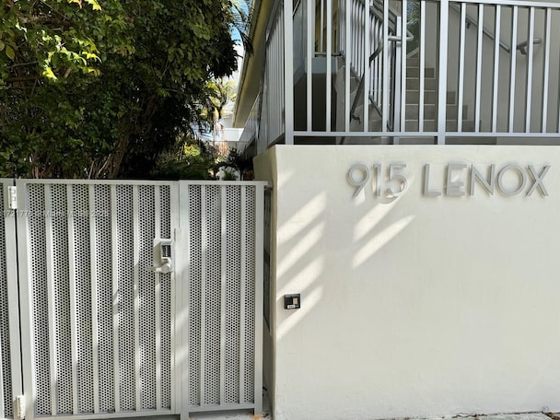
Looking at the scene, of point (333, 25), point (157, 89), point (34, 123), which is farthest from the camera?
point (333, 25)

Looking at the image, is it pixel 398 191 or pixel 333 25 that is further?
pixel 333 25

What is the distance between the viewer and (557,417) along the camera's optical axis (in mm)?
3662

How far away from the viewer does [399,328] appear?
3.57m

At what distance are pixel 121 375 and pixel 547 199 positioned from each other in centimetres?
377

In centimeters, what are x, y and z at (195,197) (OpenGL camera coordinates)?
(-66, 10, -344)

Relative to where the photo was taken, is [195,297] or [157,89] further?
[157,89]

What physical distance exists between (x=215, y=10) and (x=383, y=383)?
3.86 metres

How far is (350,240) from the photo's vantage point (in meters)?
3.49

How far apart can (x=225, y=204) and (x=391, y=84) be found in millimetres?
2714

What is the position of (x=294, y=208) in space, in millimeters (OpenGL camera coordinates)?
(112, 11, -3407)

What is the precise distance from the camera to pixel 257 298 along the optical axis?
355 centimetres

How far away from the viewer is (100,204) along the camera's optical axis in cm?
331

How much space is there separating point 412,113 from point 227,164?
709cm

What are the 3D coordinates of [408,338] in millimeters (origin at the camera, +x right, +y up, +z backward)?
(1064, -1064, -3583)

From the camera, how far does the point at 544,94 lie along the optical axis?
12.3 feet

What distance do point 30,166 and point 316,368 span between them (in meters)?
2.97

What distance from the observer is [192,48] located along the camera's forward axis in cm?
412

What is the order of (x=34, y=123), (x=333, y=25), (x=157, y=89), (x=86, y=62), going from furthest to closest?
(x=333, y=25) > (x=157, y=89) > (x=34, y=123) > (x=86, y=62)

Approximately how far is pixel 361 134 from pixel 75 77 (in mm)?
2333

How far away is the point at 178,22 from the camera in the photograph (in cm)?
398

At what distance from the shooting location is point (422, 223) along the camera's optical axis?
355 centimetres

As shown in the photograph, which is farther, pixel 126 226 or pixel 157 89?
pixel 157 89
